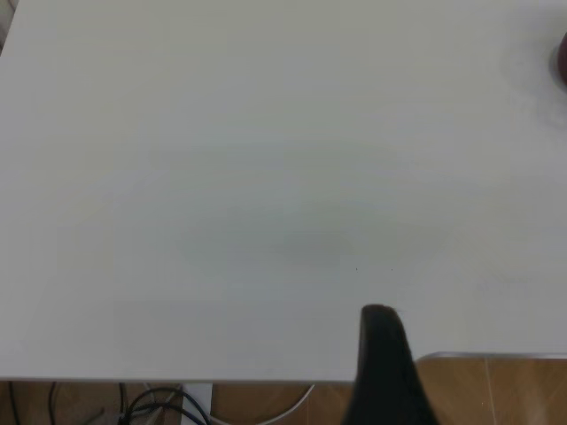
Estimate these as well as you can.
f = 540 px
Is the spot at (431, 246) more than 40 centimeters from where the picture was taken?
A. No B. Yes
B
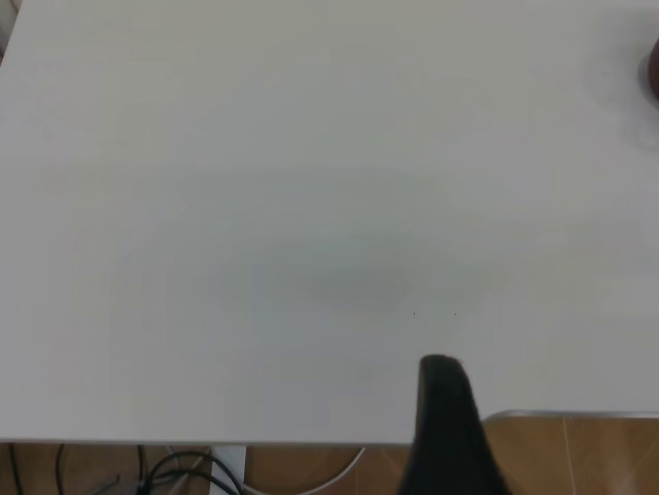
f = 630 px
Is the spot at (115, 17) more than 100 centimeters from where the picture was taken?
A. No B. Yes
A
